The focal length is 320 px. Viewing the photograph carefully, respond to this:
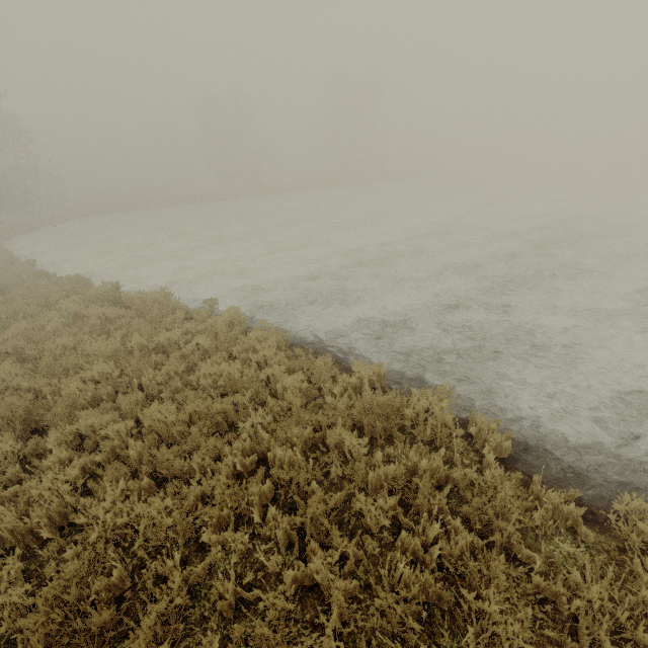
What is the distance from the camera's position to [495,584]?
2.60 metres

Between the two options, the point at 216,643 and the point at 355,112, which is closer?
the point at 216,643

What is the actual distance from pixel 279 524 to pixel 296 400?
164 centimetres

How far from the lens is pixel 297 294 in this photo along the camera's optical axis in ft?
34.2

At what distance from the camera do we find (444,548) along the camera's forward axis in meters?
3.06

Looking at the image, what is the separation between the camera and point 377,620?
2.85 m

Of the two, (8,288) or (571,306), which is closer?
(571,306)

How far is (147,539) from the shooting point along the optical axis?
12.1 feet

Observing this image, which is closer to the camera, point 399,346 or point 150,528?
point 150,528

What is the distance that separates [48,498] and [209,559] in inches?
81.8

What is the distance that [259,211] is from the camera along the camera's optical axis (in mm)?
32969

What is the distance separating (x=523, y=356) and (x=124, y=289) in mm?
13257

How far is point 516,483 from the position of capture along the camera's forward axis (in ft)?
12.0

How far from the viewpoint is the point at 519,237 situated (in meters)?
13.9

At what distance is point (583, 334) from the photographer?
6.82m

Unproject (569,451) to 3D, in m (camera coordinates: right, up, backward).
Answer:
(3.26, -1.69, -4.30)

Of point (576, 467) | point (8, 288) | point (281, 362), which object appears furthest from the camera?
point (8, 288)

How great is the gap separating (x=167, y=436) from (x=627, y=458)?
6286 millimetres

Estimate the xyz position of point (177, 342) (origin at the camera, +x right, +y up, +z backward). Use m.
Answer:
(-3.28, -0.42, -7.27)

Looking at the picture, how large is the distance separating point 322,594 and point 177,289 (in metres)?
11.2

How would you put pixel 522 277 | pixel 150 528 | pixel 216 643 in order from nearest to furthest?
pixel 216 643, pixel 150 528, pixel 522 277
